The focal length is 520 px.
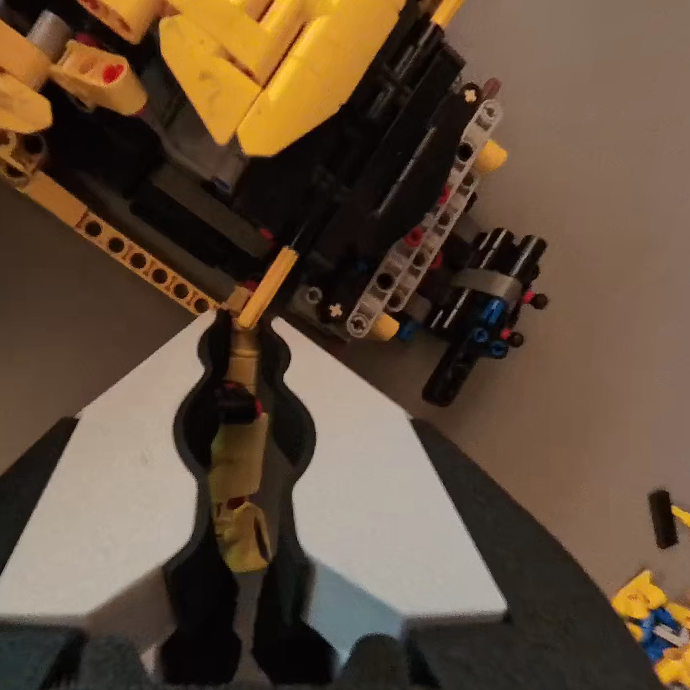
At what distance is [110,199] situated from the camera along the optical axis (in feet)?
0.505

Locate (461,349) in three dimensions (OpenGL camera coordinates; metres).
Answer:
(0.035, -0.002, -0.177)

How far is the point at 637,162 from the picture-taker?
23.8 cm

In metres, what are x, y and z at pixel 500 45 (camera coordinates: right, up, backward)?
(0.053, 0.109, -0.211)

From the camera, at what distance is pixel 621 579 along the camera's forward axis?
0.242 metres

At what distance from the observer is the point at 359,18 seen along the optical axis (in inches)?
4.40

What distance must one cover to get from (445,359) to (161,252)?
100 mm

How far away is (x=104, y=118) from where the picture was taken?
0.407 ft

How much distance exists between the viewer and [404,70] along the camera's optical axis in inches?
5.31

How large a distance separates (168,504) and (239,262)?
0.095 meters

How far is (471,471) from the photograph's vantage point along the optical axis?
88mm

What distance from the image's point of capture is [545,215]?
22.2cm

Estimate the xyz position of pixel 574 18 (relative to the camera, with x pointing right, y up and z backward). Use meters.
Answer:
(0.082, 0.122, -0.223)

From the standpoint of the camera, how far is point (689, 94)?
0.246 meters
